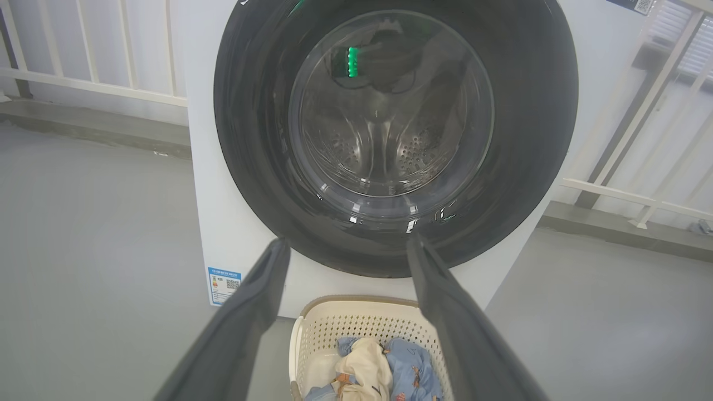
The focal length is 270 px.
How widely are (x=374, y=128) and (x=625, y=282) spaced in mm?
1285

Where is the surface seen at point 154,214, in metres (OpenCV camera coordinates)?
(-0.658, -0.001, 0.883)

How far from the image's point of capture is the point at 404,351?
1.765 feet

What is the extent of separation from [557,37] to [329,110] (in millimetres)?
302

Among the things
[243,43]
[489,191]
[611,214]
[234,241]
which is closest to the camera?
[243,43]

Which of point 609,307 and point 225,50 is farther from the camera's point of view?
point 609,307

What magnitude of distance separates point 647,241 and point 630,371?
1060 millimetres

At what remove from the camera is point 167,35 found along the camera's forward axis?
3.672ft

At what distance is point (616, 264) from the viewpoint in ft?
3.849

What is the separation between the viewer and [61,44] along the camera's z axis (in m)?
1.132

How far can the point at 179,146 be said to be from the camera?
1251 mm

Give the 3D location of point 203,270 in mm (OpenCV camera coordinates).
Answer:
(-403, 148, 717)

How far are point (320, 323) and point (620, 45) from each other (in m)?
0.649

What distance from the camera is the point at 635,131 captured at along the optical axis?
124.9 cm

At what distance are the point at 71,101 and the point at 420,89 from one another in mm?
1848

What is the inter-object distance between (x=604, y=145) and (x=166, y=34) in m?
2.118

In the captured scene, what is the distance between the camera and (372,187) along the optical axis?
0.500 m

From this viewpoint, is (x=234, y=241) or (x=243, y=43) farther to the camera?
(x=234, y=241)

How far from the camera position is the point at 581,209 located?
1.546 meters

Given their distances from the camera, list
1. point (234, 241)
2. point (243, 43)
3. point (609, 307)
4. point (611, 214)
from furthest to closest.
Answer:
point (611, 214) > point (609, 307) > point (234, 241) > point (243, 43)

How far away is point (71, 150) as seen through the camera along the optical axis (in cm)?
113.6

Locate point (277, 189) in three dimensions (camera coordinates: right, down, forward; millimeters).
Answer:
(-124, -41, 432)

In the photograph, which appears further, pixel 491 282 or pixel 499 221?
pixel 491 282
